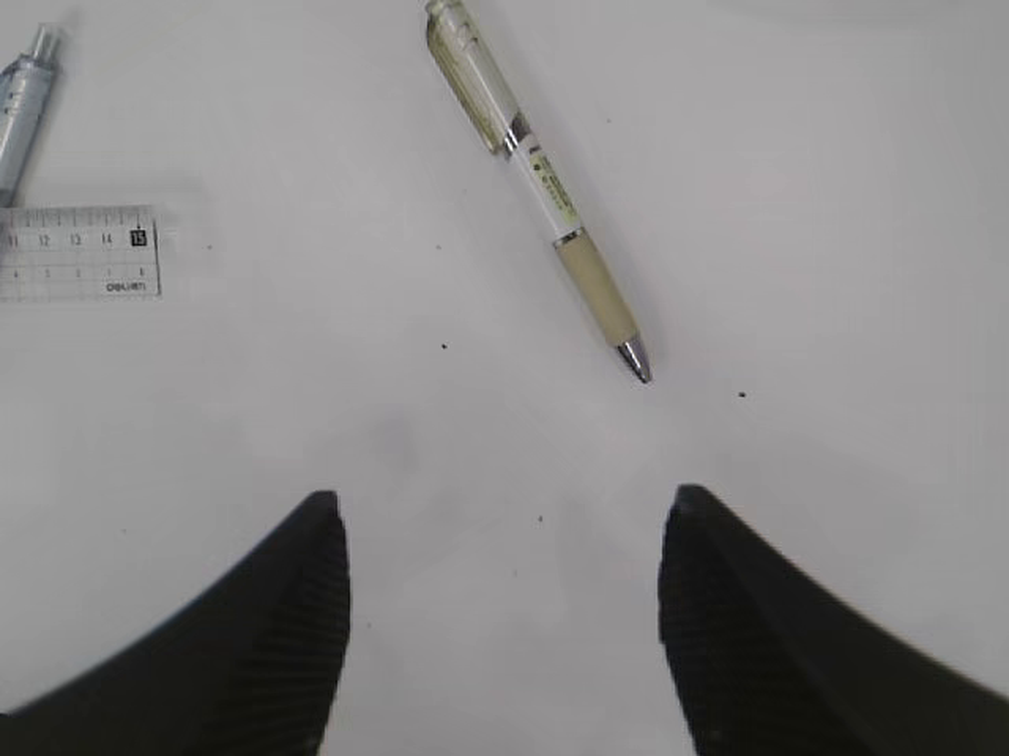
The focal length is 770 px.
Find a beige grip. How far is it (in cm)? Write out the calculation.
Location: (579, 255)
Endpoints: (571, 240), (627, 340)
Apparent size = √((627 − 571)² + (340 − 240)²) = 115 px
Real size ≈ 3.7 cm
Depth = focal length × real size / apparent size = 770 × 3.7 / 115 = 24.8 cm
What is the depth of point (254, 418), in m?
0.263
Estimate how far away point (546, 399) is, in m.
0.261
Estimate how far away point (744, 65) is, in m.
0.247
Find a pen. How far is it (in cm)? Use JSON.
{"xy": [464, 59], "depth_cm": 23.7}
